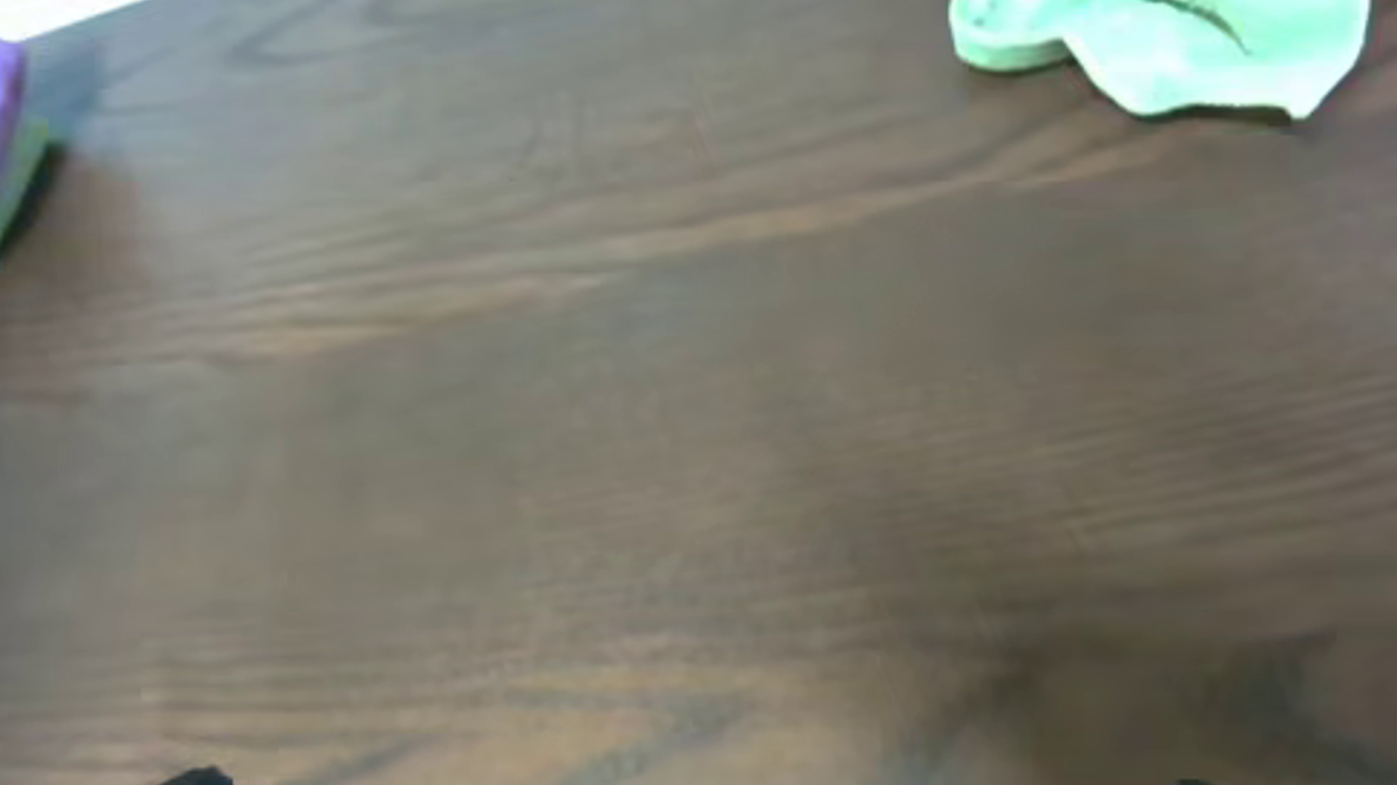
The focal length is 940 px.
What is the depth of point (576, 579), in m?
0.314
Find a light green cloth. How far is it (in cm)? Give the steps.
Pixel: (1246, 53)
Edge pixels: (958, 57), (1355, 57)
Size in the image = 1355 − 958 = 397 px
True size ≈ 13.3 cm
Depth = focal length × true size ÷ size in the image = 940 × 13.3 ÷ 397 = 31.5 cm
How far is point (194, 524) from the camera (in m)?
0.372
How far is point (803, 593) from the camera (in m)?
0.290
